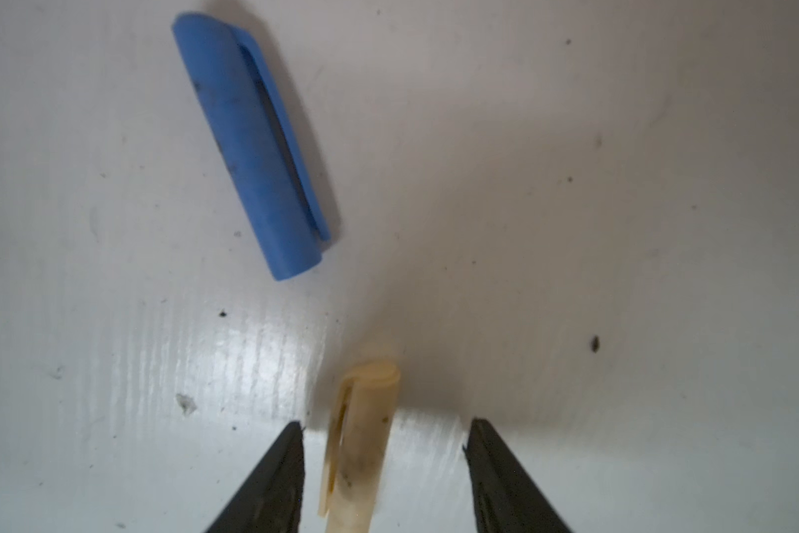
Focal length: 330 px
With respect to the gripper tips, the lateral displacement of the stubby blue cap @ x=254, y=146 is 2.9 centimeters to the left.
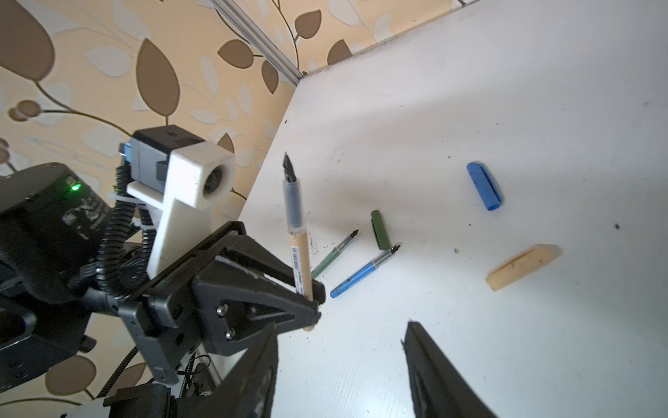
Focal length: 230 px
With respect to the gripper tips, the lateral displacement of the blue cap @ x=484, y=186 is 15.8 centimeters to the right.
